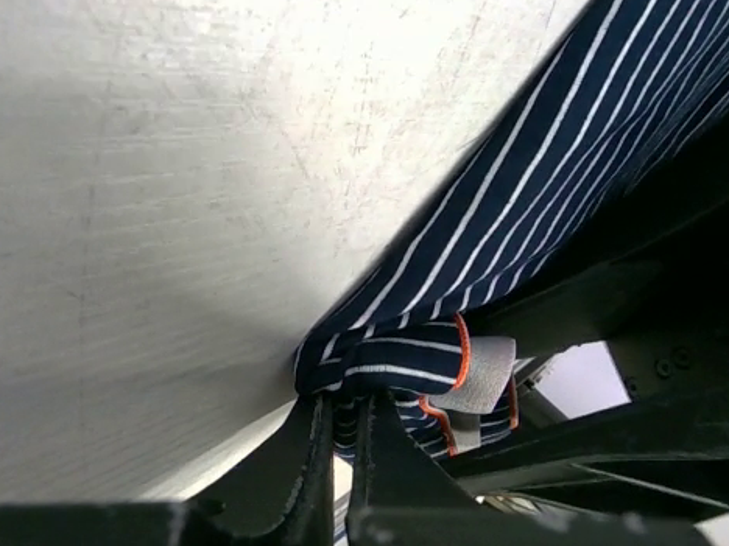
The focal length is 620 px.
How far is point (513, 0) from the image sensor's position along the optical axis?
99 mm

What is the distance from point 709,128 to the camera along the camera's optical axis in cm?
16.0

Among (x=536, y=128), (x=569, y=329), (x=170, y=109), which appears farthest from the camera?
(x=569, y=329)

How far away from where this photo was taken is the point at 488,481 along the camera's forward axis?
0.517 feet

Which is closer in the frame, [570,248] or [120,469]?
[120,469]

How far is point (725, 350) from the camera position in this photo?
0.546ft

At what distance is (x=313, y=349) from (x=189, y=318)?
4.4 cm

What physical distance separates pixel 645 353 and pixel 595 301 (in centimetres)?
3.2

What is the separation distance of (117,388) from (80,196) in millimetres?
38

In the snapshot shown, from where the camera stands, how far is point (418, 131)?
0.105 metres

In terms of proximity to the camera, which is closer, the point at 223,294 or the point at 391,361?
the point at 223,294

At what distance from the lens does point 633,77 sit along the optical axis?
0.433 feet

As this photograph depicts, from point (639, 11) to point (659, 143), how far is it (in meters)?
0.044

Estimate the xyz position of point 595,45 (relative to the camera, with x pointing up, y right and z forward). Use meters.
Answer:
(0.046, 0.047, 0.125)

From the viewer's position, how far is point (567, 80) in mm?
126

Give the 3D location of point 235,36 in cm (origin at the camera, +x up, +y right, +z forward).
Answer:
(2.4, -1.3, 6.3)

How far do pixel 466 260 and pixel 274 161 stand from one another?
6.2cm

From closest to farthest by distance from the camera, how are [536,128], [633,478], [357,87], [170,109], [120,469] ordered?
[170,109], [357,87], [120,469], [536,128], [633,478]

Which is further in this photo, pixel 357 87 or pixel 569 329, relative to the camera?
pixel 569 329

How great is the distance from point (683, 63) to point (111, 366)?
135mm

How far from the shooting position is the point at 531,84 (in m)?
0.127

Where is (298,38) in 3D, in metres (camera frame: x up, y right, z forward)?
(0.026, -0.007, 0.070)

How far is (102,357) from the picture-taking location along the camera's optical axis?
0.268 ft
